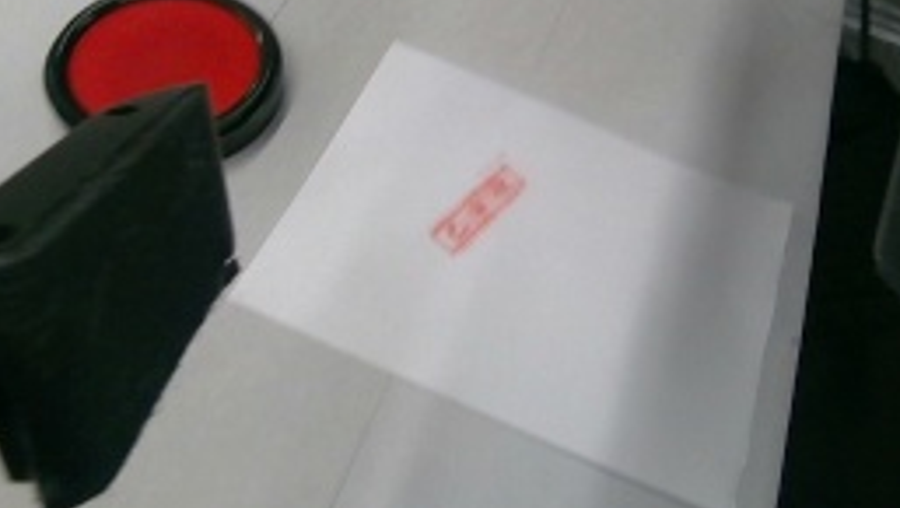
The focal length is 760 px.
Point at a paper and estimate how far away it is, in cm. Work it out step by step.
Location: (527, 264)
Edge pixels: (313, 176), (759, 363)
Span in pixels = sqrt((759 - 313)^2 + (363 - 176)^2) = 484 px
Physical span ≈ 14.6 cm
Distance = focal length * physical span / span in pixels = 760 * 14.6 / 484 = 22.9 cm
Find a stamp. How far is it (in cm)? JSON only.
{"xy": [492, 197], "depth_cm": 24.1}
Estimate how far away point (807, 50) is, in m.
0.30
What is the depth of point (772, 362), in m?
0.23
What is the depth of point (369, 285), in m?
0.22
